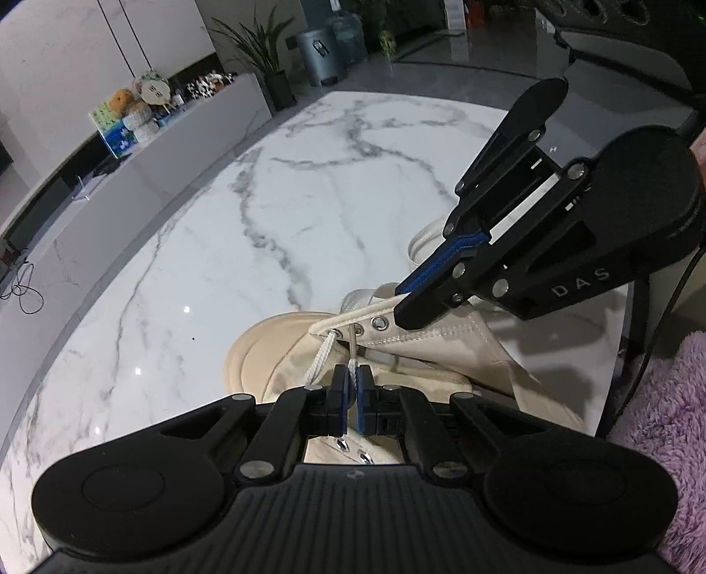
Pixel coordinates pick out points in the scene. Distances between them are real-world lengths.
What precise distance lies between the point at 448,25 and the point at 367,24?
1.27m

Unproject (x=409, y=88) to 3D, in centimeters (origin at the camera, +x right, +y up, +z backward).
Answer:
(30.5, 113.3, -153.5)

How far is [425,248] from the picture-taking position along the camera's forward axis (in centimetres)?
30.7

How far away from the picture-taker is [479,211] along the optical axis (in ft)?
0.48

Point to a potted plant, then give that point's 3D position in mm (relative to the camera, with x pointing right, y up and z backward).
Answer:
(264, 58), at (-500, 1326, -1449)

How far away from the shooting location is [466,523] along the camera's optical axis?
42 mm

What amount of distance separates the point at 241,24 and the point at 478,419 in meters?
2.10

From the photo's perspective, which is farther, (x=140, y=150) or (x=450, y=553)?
(x=140, y=150)

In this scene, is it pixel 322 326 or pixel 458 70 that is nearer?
pixel 322 326

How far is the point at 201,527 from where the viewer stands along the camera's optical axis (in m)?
0.04

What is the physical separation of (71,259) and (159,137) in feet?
2.17

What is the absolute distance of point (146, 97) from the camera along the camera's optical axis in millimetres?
1124

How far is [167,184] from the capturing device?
129.6 cm

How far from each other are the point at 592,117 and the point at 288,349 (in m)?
0.20

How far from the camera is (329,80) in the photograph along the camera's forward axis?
5.907ft

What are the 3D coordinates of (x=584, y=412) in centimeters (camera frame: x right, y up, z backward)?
(17.1, -8.7, -18.9)

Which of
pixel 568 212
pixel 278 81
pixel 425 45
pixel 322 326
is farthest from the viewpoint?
pixel 425 45

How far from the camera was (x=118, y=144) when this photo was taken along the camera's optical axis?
1169 mm
